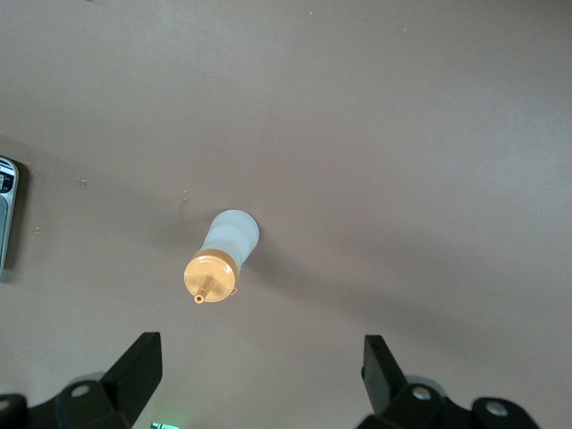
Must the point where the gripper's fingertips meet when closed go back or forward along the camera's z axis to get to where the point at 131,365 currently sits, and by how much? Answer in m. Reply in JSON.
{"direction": "back", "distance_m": 0.042}

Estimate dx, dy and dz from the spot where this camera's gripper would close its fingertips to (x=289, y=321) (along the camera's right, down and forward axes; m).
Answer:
(0.012, 0.104, 0.373)

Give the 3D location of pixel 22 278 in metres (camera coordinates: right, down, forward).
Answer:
(-0.425, 0.100, 0.548)

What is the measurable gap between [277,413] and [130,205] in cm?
41.9

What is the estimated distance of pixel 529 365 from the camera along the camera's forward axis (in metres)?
0.53

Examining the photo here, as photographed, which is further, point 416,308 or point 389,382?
point 416,308

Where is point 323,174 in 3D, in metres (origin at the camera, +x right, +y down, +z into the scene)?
(0.048, -0.057, 0.476)

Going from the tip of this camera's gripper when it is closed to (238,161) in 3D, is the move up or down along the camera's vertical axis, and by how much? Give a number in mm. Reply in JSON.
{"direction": "up", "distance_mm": 135}

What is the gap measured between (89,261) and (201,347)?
0.22 m

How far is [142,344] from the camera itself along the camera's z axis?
5.35 inches

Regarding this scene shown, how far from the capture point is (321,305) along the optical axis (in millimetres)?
526

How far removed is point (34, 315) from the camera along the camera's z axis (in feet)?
1.85

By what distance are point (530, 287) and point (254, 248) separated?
40.5 cm

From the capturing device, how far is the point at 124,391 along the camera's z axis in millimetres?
117

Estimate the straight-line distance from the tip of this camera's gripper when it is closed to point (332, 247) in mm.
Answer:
346

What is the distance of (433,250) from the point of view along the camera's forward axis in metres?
0.49

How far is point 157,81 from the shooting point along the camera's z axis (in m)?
0.46

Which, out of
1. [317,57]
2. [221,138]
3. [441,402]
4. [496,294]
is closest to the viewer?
[441,402]

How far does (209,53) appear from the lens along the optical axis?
0.45 meters

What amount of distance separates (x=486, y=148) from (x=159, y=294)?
0.52 m

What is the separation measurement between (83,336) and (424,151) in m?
0.60

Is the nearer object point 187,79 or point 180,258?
point 187,79

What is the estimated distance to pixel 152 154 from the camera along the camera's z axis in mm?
484

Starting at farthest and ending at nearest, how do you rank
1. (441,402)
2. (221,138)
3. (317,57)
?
1. (221,138)
2. (317,57)
3. (441,402)

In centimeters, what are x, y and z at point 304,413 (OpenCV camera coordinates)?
(2.7, 33.3, 58.0)

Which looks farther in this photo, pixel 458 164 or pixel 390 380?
pixel 458 164

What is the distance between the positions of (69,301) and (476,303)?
25.01 inches
